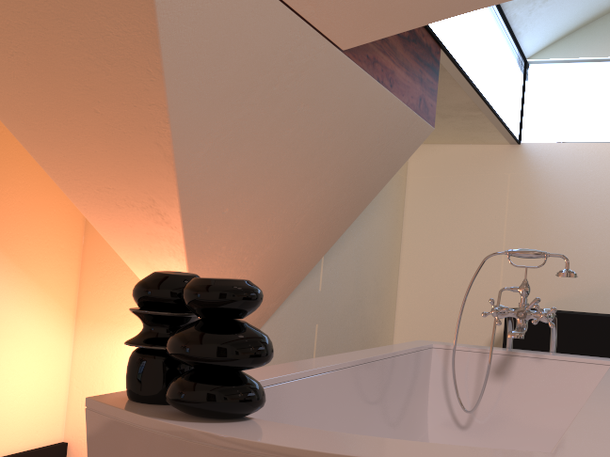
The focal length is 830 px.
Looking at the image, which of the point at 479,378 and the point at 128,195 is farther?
the point at 479,378

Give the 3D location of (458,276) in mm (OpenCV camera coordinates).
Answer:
(1103, 348, 5967)

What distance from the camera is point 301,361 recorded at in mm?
2078

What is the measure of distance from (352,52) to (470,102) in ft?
7.30

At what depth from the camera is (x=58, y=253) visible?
3423mm

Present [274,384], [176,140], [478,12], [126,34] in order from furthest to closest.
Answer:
[478,12] → [176,140] → [126,34] → [274,384]

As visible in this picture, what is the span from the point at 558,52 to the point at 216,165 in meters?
4.13

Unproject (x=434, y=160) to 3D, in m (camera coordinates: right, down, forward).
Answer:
(0.95, -0.50, 6.12)

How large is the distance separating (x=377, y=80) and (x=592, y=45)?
3.49 metres

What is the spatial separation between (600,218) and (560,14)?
4.53 feet

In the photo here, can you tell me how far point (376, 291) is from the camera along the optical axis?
5.65 metres

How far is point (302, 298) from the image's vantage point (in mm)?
4441

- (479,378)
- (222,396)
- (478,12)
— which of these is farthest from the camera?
(478,12)

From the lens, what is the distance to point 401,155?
357 cm

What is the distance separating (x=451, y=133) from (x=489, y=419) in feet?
10.1

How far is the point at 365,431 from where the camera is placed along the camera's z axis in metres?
2.31

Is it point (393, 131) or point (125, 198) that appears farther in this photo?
point (393, 131)

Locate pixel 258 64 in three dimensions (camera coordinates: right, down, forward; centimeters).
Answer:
(-12, -44, 224)

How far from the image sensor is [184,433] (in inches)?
43.9

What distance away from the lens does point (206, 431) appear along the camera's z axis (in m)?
1.10

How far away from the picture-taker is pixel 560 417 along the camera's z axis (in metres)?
2.83

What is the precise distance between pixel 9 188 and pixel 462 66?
7.62 feet

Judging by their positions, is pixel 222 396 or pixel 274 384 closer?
pixel 222 396
